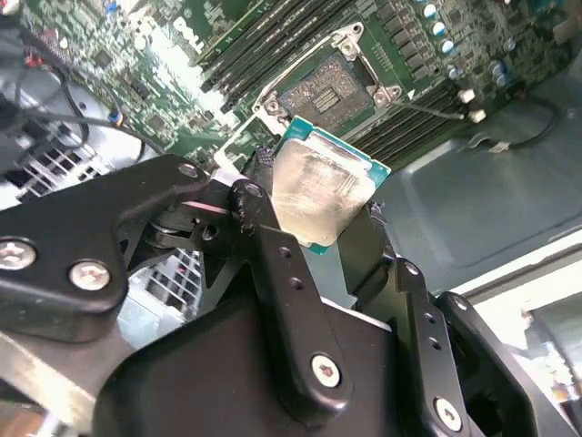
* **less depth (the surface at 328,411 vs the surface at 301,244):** The surface at 328,411
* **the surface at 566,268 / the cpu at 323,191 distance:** 140 mm
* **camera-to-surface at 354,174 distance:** 142 mm
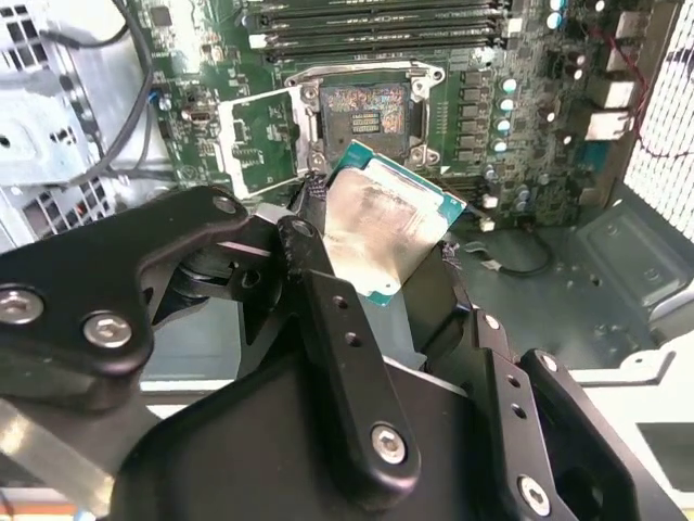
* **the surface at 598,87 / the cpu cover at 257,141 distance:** 222 mm
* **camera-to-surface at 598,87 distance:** 261 mm
